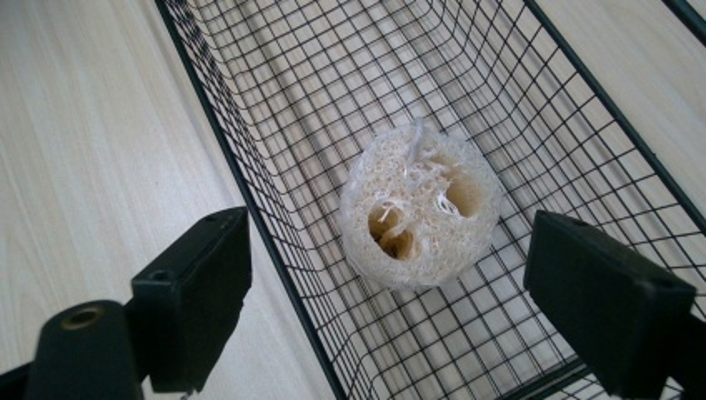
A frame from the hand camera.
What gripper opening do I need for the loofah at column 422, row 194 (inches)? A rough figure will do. 2 inches
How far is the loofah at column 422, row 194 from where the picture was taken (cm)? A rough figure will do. 14 centimeters
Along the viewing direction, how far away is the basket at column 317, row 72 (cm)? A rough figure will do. 24 centimeters
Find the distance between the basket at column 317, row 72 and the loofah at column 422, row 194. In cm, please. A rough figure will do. 14 centimeters
